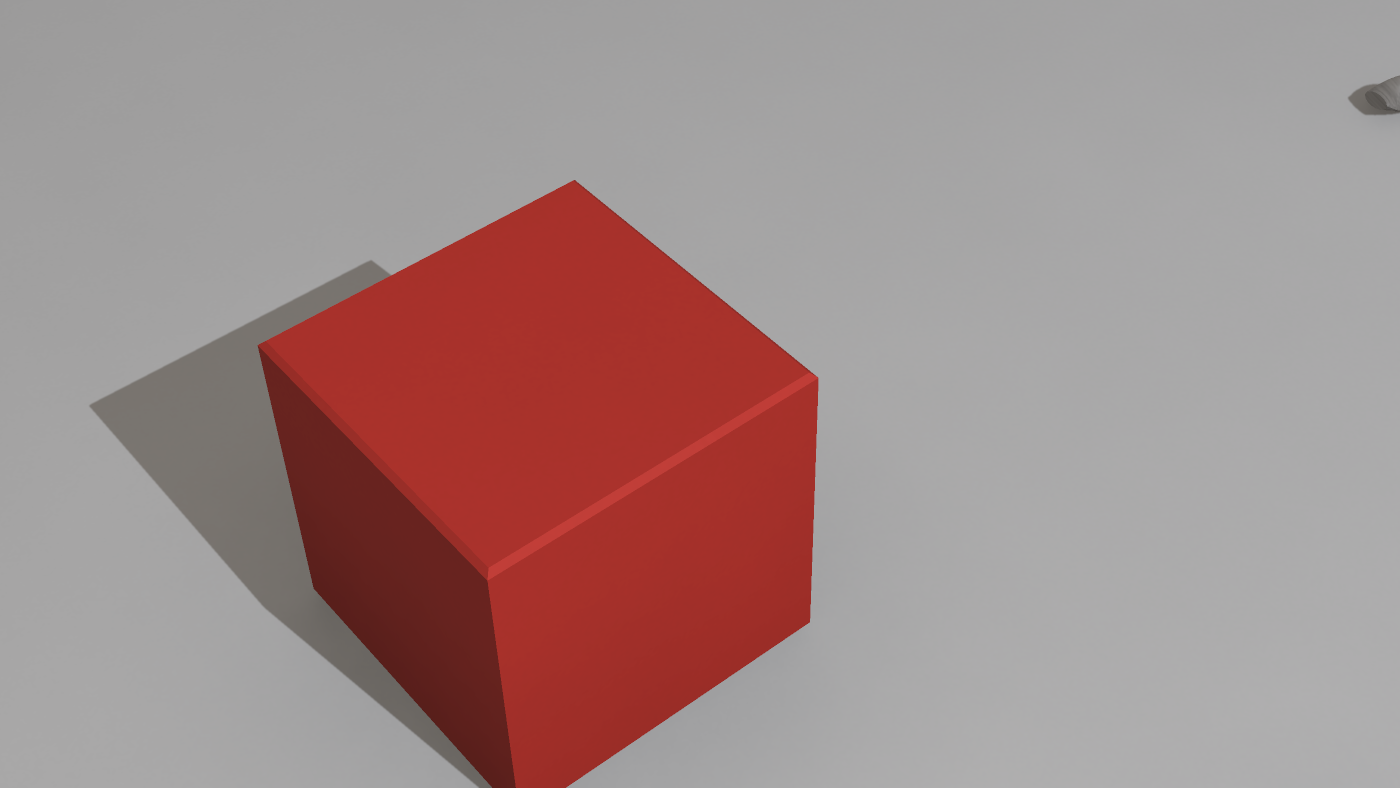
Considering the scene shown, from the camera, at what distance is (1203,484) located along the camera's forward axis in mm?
322

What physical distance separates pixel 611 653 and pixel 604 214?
6.1 centimetres

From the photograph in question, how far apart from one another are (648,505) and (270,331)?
0.114 meters

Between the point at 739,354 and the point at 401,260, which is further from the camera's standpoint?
the point at 401,260

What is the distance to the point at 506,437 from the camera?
0.853ft

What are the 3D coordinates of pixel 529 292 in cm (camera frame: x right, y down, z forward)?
(-2.3, -1.3, 27.8)

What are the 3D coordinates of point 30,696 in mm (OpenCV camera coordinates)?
(-95, 43, 297)

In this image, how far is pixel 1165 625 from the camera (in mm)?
303

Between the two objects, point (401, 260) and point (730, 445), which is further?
point (401, 260)

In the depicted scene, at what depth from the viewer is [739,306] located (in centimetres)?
35.1

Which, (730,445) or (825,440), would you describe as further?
(825,440)

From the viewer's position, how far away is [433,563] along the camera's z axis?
25.8 centimetres

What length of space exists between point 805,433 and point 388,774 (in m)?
0.074

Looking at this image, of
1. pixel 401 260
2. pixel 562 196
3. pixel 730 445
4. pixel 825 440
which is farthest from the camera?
pixel 401 260

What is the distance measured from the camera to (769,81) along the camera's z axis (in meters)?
0.394

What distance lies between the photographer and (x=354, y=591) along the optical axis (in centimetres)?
29.2

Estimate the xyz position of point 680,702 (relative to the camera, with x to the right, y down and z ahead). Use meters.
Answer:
(-0.003, 0.043, 0.292)

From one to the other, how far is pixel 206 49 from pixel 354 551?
6.18 inches

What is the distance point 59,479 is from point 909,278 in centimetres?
14.2

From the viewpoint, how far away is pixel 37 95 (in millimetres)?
395

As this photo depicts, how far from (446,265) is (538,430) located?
0.034 m

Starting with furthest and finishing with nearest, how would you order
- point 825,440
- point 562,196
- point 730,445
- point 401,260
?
point 401,260 > point 825,440 > point 562,196 > point 730,445

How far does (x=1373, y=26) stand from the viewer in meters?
0.404
